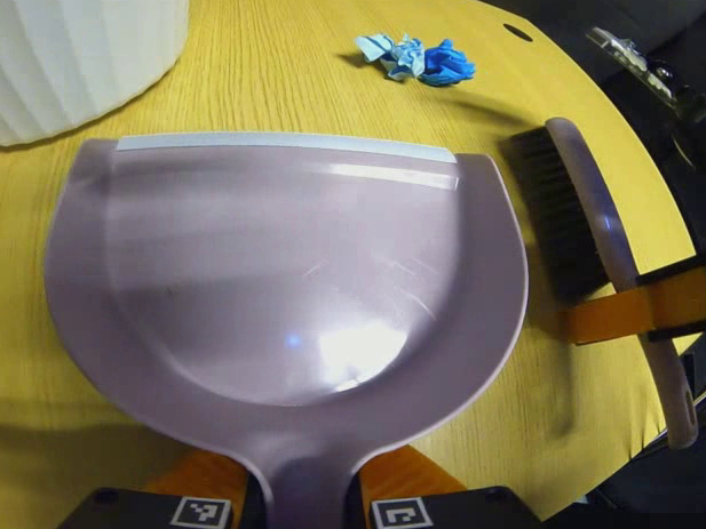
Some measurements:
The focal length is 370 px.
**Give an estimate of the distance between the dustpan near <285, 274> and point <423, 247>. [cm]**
6.7

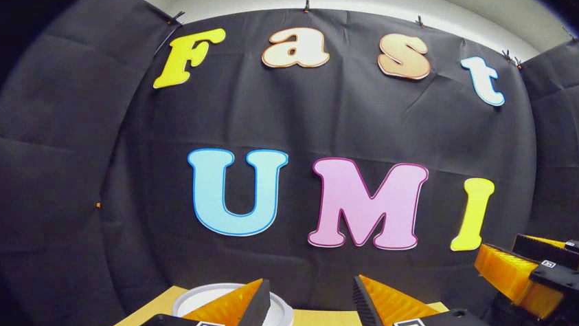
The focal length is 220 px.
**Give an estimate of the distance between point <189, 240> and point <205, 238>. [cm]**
5.0

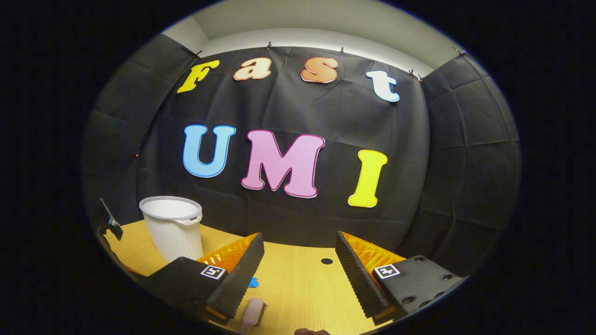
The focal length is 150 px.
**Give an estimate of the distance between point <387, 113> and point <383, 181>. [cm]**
44.2

